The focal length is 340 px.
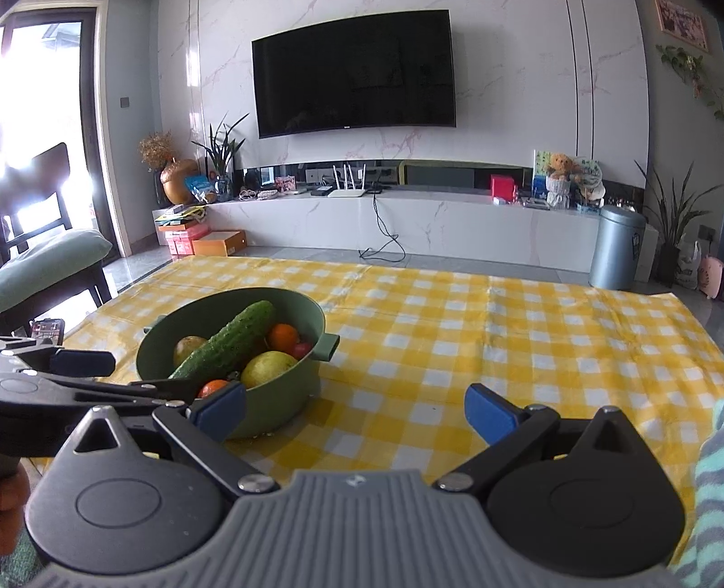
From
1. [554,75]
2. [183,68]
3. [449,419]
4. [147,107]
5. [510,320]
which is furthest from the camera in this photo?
[147,107]

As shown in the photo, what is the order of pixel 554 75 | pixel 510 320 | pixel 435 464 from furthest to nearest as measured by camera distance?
pixel 554 75, pixel 510 320, pixel 435 464

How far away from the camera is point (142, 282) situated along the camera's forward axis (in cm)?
65.7

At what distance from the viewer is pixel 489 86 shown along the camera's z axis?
1.438m

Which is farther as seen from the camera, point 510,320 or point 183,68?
point 183,68

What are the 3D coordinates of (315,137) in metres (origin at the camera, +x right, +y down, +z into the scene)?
(-0.257, -1.018, 1.891)

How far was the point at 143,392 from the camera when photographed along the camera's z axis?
0.425 ft

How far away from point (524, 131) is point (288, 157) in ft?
4.702

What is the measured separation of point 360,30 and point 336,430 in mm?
1946

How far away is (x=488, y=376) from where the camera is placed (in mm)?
347

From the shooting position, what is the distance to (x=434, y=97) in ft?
4.907

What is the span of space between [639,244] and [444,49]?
1342 mm

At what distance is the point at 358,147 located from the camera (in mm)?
1844

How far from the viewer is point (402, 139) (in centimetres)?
174.1

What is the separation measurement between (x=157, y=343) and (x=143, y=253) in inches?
99.11

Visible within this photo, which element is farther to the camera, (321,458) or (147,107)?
(147,107)

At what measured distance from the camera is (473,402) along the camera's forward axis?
0.125m

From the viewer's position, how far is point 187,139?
2.152 meters

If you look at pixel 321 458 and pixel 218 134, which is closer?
pixel 321 458

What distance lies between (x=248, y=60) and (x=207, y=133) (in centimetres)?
62.1

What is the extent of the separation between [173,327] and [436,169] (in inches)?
69.65

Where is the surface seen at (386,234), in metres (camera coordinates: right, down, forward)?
(0.153, -0.374, 1.779)

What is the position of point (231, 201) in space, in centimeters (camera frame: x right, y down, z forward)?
(-83.1, -68.0, 205.8)
